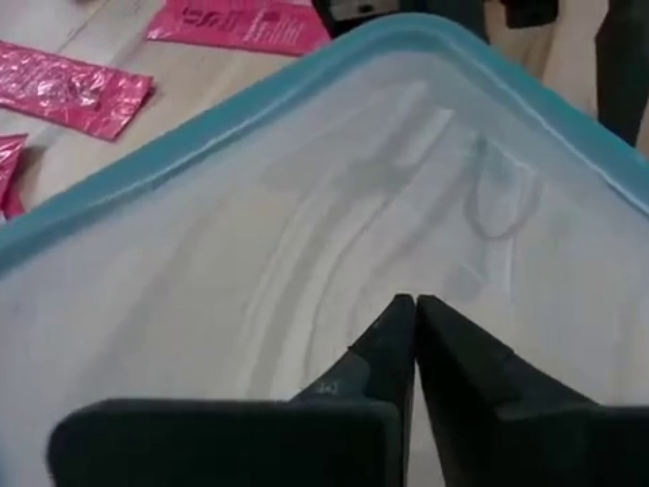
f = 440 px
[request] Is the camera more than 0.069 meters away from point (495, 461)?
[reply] No.
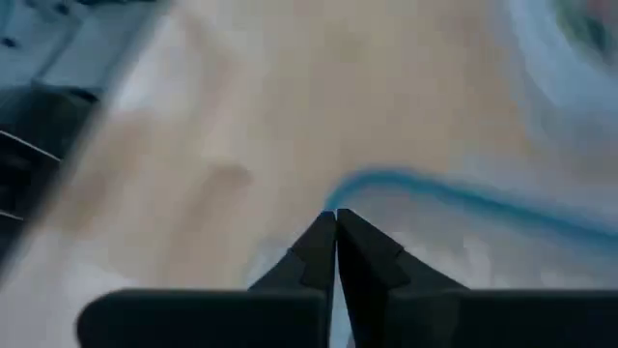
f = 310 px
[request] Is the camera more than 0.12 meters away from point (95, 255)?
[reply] Yes.
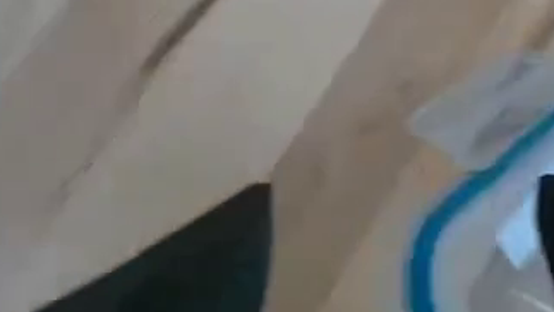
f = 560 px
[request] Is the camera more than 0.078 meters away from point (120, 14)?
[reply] Yes.
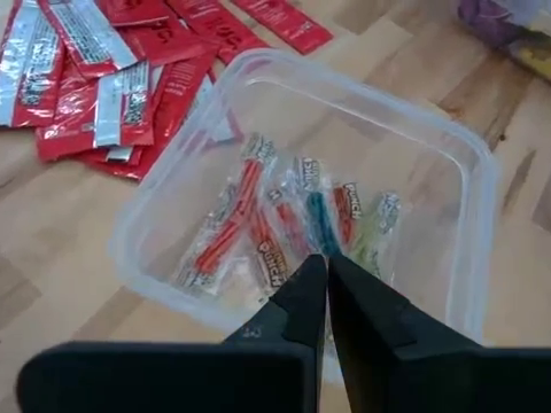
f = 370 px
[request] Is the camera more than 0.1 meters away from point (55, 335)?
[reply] Yes.
